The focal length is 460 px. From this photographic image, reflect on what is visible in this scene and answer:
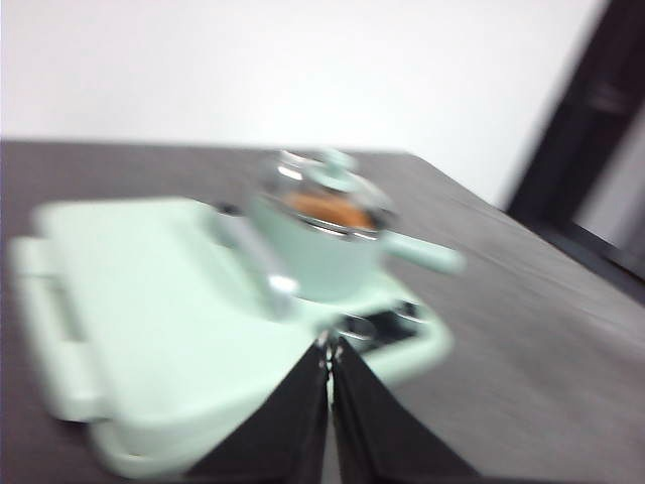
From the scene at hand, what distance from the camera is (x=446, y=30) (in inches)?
41.07

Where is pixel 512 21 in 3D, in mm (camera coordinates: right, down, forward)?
(458, -555, 1156)

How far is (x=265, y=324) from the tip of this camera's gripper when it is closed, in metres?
0.261

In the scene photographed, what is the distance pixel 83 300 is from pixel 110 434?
101 millimetres

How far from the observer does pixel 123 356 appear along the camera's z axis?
0.311 m

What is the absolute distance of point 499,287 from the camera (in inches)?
29.16

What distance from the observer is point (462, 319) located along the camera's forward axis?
0.635 metres

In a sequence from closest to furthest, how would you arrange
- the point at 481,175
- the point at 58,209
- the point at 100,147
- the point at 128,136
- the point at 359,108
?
the point at 58,209 → the point at 100,147 → the point at 128,136 → the point at 359,108 → the point at 481,175

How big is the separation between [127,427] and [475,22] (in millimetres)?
1118

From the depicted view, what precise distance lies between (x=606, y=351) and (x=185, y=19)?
0.803 m

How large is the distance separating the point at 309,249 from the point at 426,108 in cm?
84.2

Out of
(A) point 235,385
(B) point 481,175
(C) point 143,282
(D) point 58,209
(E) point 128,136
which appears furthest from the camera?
(B) point 481,175

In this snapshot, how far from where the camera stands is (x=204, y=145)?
2.677ft

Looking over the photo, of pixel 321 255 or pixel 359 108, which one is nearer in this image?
pixel 321 255

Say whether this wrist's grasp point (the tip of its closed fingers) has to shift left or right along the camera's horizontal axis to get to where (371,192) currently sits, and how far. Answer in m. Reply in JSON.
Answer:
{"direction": "right", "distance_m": 0.047}

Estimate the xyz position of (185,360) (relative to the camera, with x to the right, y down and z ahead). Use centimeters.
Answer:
(-10.2, 8.3, 32.4)

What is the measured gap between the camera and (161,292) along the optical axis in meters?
0.369

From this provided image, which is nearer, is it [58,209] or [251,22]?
[58,209]

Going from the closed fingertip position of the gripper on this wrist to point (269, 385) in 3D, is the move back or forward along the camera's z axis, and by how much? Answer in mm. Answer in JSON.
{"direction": "forward", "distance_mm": 208}

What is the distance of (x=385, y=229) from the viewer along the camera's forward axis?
47.4cm

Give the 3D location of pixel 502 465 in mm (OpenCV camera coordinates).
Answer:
(166, 216, 445)

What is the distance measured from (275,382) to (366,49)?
2.598 feet

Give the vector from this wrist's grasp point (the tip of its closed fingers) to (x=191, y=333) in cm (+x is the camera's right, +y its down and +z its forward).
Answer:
(-10.5, 3.9, 22.2)

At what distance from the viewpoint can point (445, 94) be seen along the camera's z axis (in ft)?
3.849

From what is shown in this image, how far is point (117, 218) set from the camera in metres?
0.429

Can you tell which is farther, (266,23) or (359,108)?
(359,108)

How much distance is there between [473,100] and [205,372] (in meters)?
1.150
